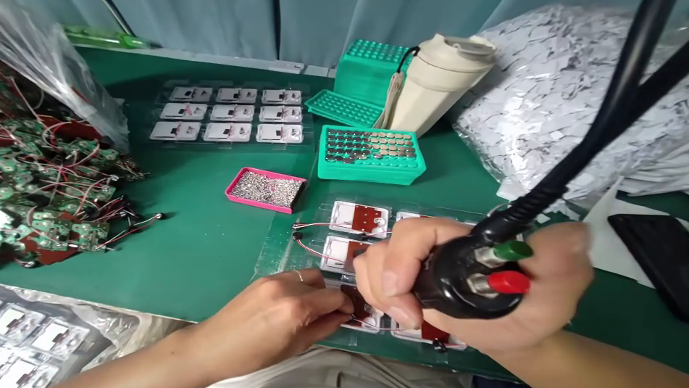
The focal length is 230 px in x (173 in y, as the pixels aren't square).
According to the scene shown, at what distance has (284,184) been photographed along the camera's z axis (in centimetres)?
30.6

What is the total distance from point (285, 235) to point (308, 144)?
0.650 ft

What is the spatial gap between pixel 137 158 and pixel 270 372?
17.35 inches

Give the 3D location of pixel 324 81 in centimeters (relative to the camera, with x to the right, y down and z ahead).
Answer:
(-4.8, -30.1, 51.3)

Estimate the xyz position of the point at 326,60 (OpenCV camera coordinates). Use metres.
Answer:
(-0.047, -0.387, 0.563)

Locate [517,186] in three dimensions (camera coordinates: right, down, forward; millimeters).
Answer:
(232, -9, 383)

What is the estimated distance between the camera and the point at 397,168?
32.2cm

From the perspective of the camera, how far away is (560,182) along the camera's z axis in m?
0.10

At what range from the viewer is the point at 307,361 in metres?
0.27

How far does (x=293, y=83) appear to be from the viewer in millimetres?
484

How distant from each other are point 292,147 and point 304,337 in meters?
0.32

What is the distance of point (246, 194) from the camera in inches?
11.03

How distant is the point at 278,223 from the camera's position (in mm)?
272

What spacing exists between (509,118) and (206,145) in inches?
16.52

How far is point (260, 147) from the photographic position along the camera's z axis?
13.51 inches

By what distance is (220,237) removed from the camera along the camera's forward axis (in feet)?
0.79
